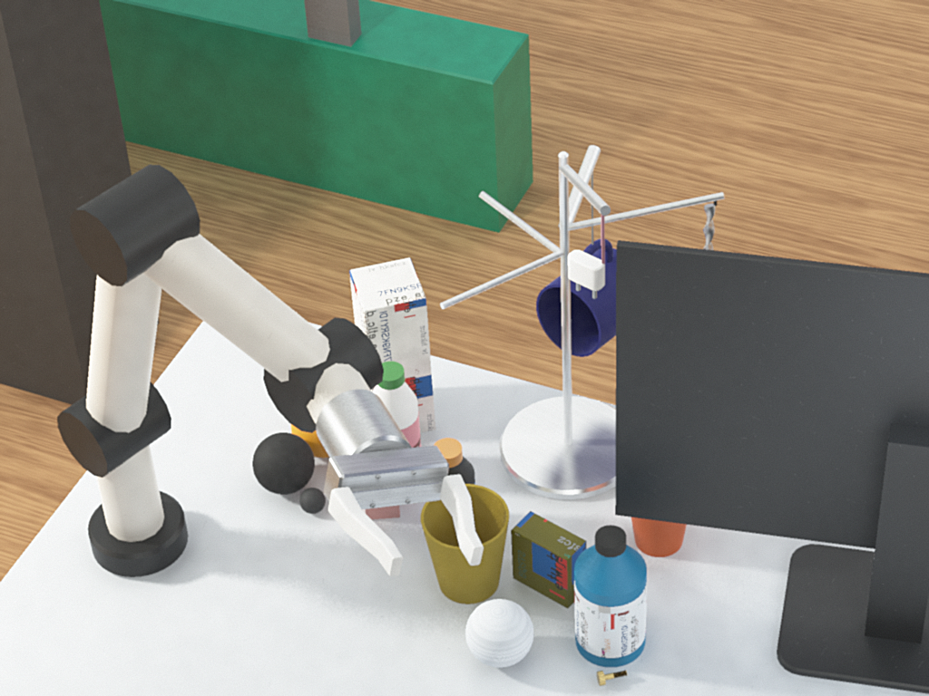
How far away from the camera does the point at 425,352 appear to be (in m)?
2.320

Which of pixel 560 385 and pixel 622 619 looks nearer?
pixel 622 619

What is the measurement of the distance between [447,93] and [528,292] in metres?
0.391

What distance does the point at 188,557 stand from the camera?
2.277m

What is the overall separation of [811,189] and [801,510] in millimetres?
2177

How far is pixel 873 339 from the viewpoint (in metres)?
1.922

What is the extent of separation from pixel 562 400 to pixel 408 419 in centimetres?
21.5

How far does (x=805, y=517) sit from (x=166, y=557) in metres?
0.658

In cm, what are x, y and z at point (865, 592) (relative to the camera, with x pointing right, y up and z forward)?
(40.3, -24.5, 218.8)

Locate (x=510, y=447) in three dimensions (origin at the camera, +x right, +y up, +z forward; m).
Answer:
(0.050, -0.107, 2.356)

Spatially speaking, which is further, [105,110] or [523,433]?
[105,110]

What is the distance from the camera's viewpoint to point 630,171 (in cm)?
425.2

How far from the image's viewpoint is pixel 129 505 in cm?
221.3

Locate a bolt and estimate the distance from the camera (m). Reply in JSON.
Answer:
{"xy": [609, 676], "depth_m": 2.125}

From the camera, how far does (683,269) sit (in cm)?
191.5

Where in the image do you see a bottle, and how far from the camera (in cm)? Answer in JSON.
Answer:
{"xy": [611, 600], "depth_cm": 207.7}

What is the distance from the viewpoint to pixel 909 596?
209.5 cm

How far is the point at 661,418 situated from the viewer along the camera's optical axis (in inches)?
80.47

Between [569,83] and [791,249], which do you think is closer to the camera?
[791,249]
